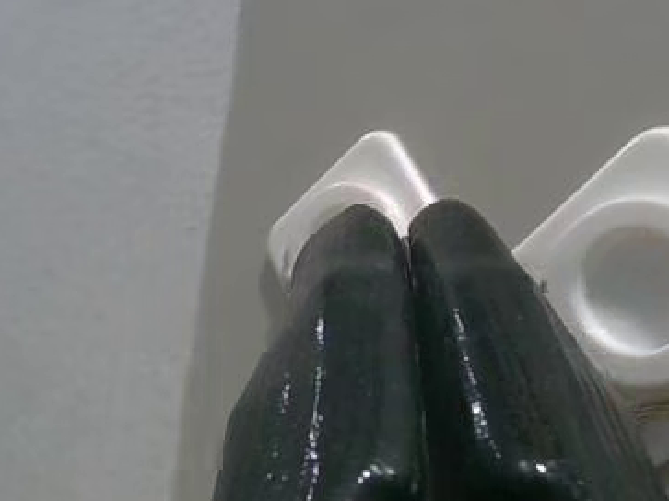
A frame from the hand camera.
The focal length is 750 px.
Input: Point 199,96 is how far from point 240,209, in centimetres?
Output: roughly 4.0 centimetres
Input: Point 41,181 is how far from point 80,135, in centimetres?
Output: roughly 2.5 centimetres
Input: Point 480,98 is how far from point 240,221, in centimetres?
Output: roughly 7.4 centimetres
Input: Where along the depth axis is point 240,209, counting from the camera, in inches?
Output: roughly 7.7 inches
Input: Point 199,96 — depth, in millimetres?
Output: roughly 214 millimetres
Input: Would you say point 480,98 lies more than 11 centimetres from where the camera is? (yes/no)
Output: yes
